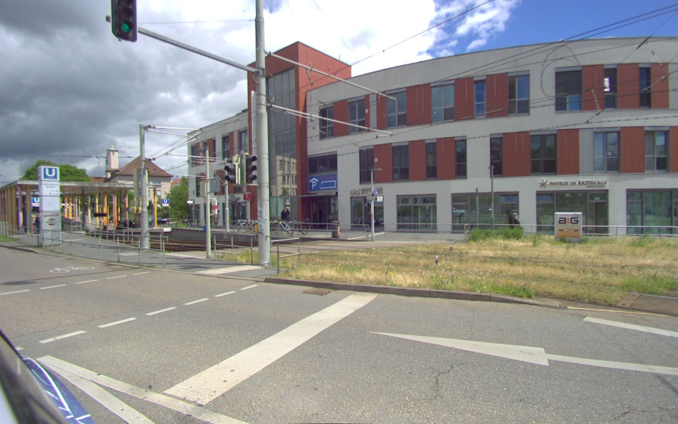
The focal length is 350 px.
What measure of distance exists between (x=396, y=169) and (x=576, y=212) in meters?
12.4

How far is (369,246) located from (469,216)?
11.0m

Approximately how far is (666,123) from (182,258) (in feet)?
96.3

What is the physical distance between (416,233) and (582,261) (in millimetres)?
15294

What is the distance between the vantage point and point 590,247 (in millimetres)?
14283

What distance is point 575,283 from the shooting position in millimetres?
7250

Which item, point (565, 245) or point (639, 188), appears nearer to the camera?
point (565, 245)

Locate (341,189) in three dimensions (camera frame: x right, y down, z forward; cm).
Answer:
(62, -173, 2940)

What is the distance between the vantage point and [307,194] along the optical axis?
105 feet

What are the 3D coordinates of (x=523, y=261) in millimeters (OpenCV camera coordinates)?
(5680, 1483, 10563)

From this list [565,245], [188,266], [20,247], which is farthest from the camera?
[20,247]

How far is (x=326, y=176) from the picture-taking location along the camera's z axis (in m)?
30.5

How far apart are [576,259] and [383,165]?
17613mm

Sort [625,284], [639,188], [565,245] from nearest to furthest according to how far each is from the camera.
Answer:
[625,284] → [565,245] → [639,188]

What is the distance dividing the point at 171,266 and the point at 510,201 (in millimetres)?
21610

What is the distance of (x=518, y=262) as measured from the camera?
34.0 feet

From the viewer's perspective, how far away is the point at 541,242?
16.7m

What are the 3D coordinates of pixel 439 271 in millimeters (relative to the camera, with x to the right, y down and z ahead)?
(2698, 1505, 8987)

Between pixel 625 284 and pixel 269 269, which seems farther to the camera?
pixel 269 269

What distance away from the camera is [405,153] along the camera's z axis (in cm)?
2648

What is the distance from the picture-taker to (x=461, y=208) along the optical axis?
82.1ft

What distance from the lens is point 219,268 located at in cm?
1029
